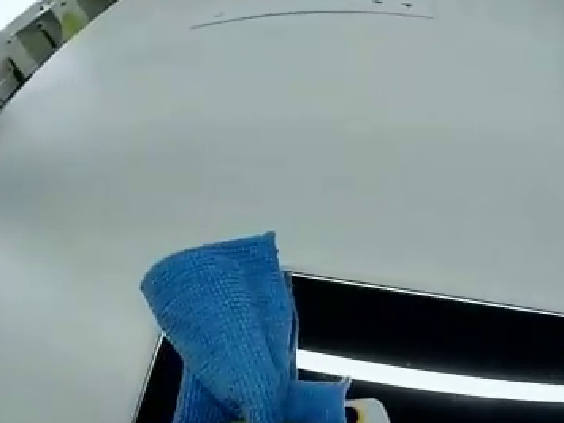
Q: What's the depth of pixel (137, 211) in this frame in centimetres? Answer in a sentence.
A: Its depth is about 19.9 centimeters.
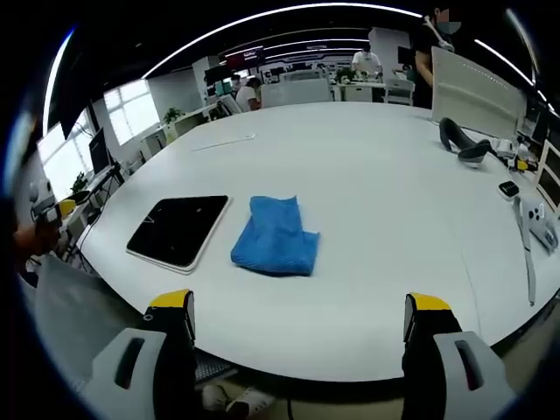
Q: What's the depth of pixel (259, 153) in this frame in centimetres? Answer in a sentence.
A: Its depth is about 44.2 centimeters.
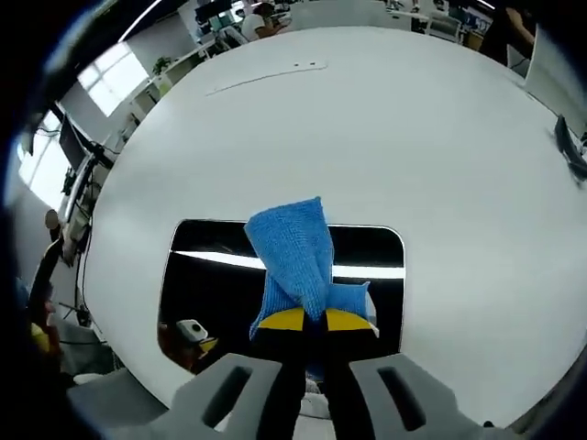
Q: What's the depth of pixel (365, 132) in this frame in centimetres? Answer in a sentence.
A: Its depth is about 19.0 centimeters.
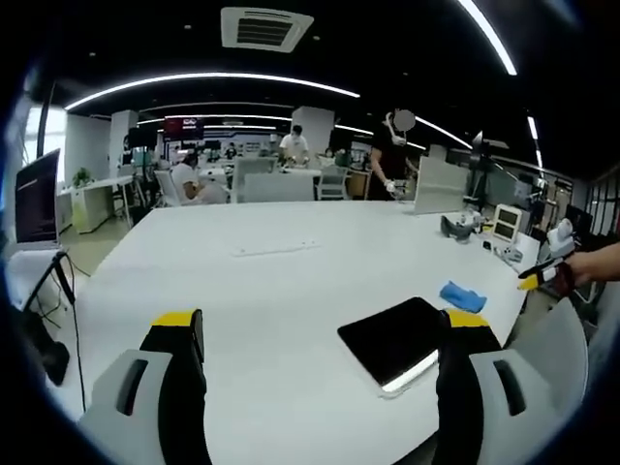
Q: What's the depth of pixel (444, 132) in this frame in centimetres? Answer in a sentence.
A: Its depth is about 424.1 centimeters.
